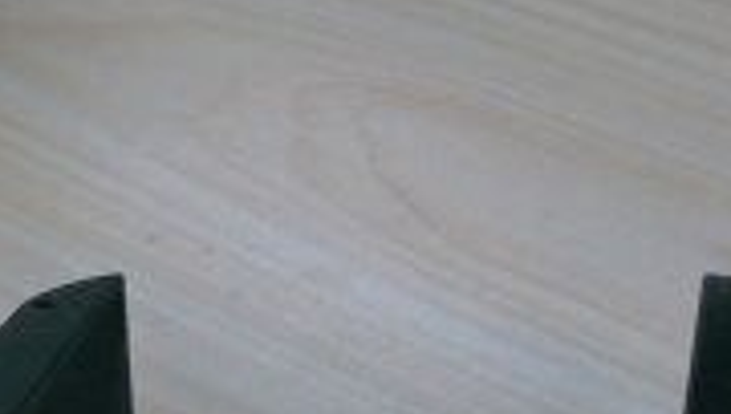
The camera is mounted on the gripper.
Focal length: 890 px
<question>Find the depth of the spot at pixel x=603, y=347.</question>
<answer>0.143 metres</answer>
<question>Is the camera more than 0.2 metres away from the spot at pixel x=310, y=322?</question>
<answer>No</answer>
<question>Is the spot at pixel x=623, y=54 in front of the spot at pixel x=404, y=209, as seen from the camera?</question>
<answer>No</answer>
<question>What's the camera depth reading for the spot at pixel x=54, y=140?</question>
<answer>0.164 metres</answer>
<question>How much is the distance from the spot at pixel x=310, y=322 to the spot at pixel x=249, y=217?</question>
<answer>0.024 metres</answer>
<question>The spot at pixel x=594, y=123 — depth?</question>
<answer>0.172 metres</answer>
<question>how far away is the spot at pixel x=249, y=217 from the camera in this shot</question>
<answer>0.155 metres</answer>
